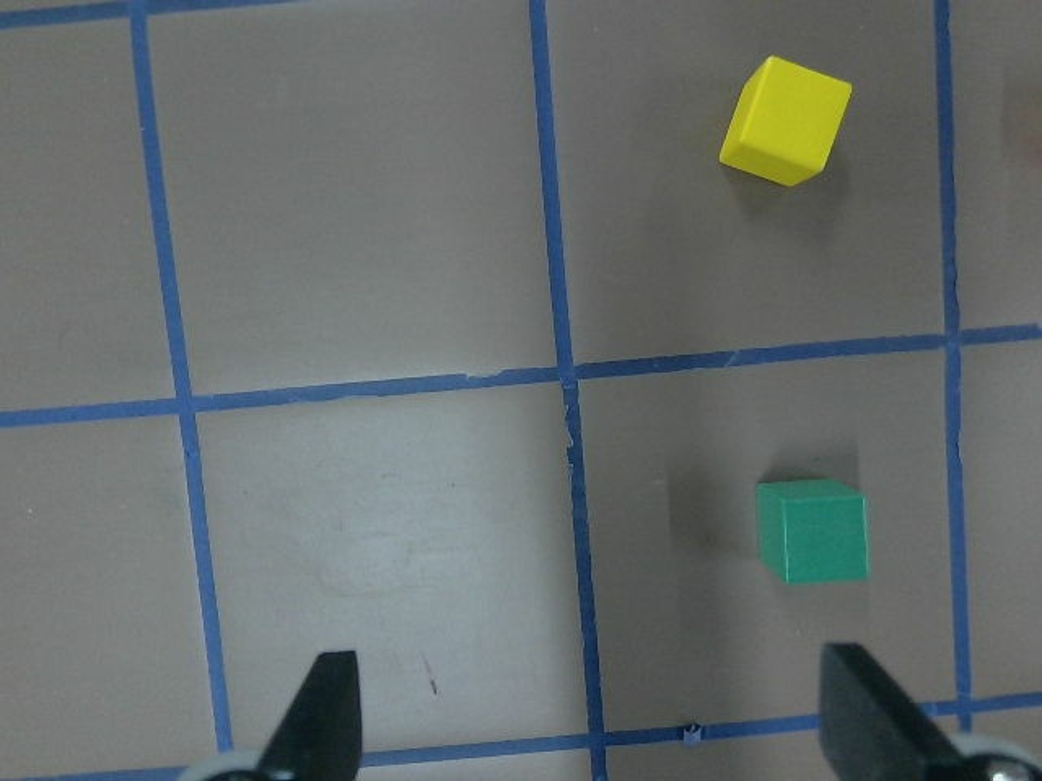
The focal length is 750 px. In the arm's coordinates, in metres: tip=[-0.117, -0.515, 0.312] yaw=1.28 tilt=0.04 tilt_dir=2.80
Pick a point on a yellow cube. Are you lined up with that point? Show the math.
Yellow cube: at (790, 109)
Spot straight below the gripper: (544, 449)
Offset right in the image ≈ 0.135 m
Offset up in the image ≈ 0.194 m
Image right, in the arm's axes = (cos(yaw), sin(yaw)) = (cos(1.28), sin(1.28)) = (0.287, 0.958)
Image up, in the arm's axes = (-sin(yaw), cos(yaw)) = (-0.958, 0.287)
Move = offset right × image right + offset up × image up = 0.135 × (0.287, 0.958) + 0.194 × (-0.958, 0.287) = (-0.147, 0.185) m
Target = tip + move = (-0.117, -0.515) + (-0.147, 0.185) = (-0.264, -0.330) m
Distance to move = √((-0.147)² + 0.185²) = 0.236 m
Lined up (within 0.02 m)? 0.236 ≥ 0.02, so no
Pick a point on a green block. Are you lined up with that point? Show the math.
Green block: at (811, 519)
Spot straight below the gripper: (544, 449)
Offset right in the image ≈ 0.150 m
Offset up in the image ≈ -0.035 m
Image right, in the arm's axes = (cos(yaw), sin(yaw)) = (cos(1.28), sin(1.28)) = (0.287, 0.958)
Image up, in the arm's axes = (-sin(yaw), cos(yaw)) = (-0.958, 0.287)
Move = offset right × image right + offset up × image up = 0.150 × (0.287, 0.958) + (-0.035) × (-0.958, 0.287) = (0.077, 0.134) m
Target = tip + move = (-0.117, -0.515) + (0.077, 0.134) = (-0.040, -0.381) m
Distance to move = √(0.077² + 0.134²) = 0.155 m
Lined up (within 0.02 m)? 0.155 ≥ 0.02, so no
